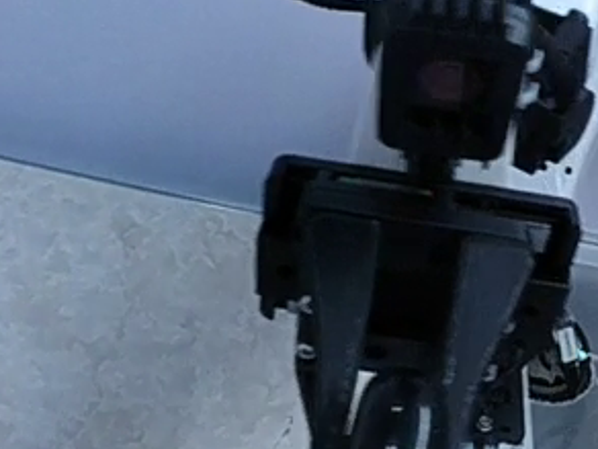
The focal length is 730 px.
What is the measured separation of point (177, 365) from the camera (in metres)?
0.556

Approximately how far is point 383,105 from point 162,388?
410 mm

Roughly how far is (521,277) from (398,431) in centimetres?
6.5

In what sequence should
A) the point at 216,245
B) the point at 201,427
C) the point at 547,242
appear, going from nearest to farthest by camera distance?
the point at 547,242 → the point at 201,427 → the point at 216,245

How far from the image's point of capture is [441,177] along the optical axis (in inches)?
8.40

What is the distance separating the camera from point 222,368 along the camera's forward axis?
0.560 m

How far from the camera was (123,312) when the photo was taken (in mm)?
594

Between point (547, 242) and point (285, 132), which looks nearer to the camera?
point (547, 242)

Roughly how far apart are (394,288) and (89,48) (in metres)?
0.622

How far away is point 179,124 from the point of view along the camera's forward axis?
0.778 meters

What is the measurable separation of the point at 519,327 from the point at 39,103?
70.3 cm

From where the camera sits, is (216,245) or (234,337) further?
(216,245)

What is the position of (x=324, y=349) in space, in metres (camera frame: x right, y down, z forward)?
(0.007, 0.031, 0.181)

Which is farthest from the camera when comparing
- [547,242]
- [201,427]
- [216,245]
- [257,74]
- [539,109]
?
[257,74]

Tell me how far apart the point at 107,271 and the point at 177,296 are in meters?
0.070

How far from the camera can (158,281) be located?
630 millimetres

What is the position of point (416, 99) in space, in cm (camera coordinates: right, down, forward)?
(2.9, -3.0, 17.1)

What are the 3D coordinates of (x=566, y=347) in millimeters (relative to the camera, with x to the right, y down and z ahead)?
(239, 111, 613)

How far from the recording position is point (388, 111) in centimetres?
17.7

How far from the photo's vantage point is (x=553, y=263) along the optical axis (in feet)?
0.717

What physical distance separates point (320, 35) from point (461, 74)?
1.826 feet

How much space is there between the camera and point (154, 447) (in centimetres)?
48.9

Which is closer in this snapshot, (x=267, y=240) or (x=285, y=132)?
(x=267, y=240)
